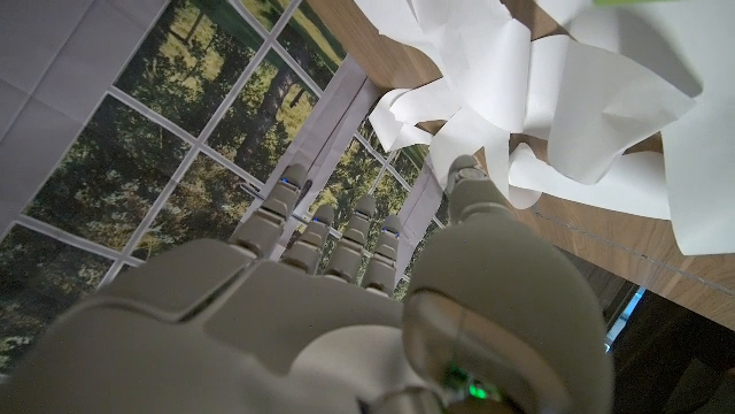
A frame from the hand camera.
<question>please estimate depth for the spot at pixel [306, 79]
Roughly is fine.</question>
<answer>48 cm</answer>
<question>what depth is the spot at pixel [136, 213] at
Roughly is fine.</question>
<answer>40 cm</answer>
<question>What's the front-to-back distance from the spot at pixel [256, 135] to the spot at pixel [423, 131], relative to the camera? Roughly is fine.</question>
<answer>15 cm</answer>
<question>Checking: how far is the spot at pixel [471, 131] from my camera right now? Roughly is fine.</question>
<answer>46 cm</answer>
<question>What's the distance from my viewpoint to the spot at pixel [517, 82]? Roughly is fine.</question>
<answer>25 cm</answer>
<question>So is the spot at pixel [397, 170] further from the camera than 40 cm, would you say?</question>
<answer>Yes</answer>
